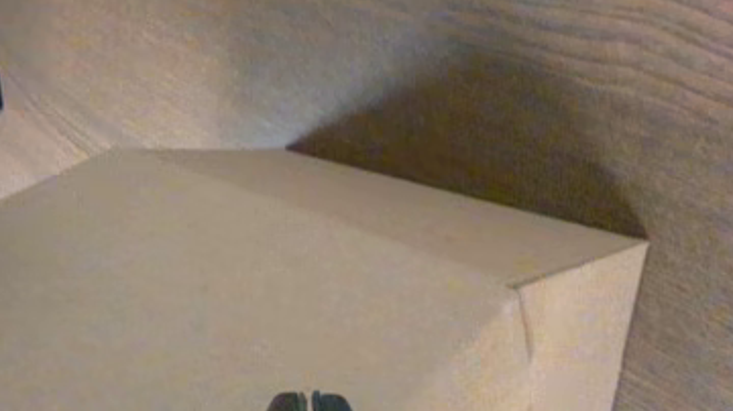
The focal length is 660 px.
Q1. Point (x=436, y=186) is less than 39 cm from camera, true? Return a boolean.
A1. true

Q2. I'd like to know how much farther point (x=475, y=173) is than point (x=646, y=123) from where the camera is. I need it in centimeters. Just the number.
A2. 4.5

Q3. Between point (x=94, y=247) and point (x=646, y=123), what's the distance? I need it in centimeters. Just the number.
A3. 19.2

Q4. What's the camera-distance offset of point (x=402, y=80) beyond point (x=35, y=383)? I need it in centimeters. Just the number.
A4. 15.6

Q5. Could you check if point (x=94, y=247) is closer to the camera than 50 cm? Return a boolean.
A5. true

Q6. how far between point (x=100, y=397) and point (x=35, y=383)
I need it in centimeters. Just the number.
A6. 1.8

